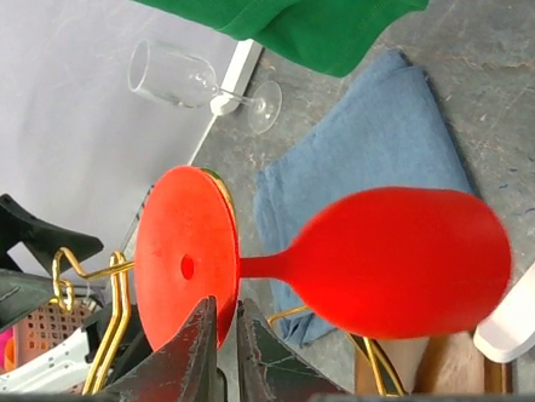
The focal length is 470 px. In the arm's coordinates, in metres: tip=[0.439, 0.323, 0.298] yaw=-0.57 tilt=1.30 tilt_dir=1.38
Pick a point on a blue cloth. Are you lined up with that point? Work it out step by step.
Blue cloth: at (383, 136)
Going straight down, the gripper lands at: (387, 324)
Gap right in the image ≈ -0.112 m
Gap up in the image ≈ 0.186 m
Image right, in the arm's axes = (cos(yaw), sin(yaw)) = (cos(-0.57), sin(-0.57)) = (0.842, -0.540)
Image up, in the arm's axes = (-sin(yaw), cos(yaw)) = (0.540, 0.842)
Move = gap right × image right + gap up × image up = -0.112 × (0.842, -0.540) + 0.186 × (0.540, 0.842) = (0.006, 0.217) m
New position = tip + move = (0.439, 0.323) + (0.006, 0.217) = (0.445, 0.540) m
Length of the move = √(0.006² + 0.217²) = 0.217 m
Lined up (within 0.02 m)? 0.217 ≥ 0.02, so no
